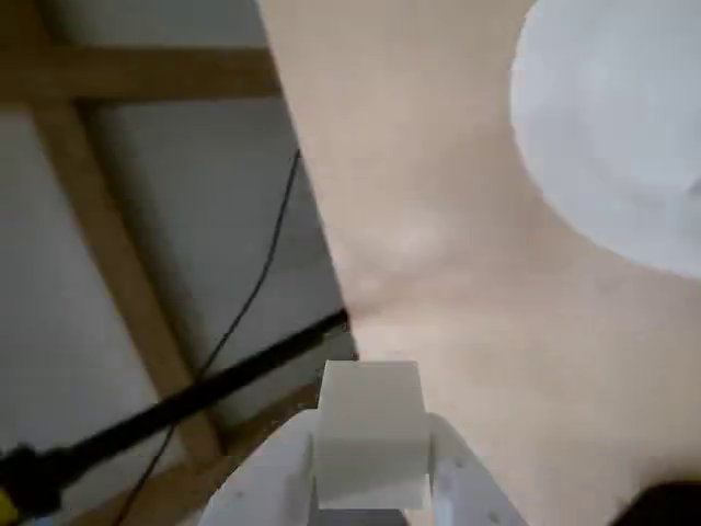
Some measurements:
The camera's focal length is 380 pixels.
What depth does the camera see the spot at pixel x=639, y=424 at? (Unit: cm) The range from the camera to the spot at pixel x=639, y=424 is 22.8 cm.
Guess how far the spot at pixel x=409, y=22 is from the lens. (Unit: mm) Along the camera's viewing axis, the spot at pixel x=409, y=22 is 239 mm out.
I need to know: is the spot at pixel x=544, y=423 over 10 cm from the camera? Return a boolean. true
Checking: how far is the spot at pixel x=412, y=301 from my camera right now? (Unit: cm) The camera is separated from the spot at pixel x=412, y=301 by 32.2 cm.
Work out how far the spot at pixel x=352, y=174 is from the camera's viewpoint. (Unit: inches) The spot at pixel x=352, y=174 has a depth from the camera of 12.6 in.
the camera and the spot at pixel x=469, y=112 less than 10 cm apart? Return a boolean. false
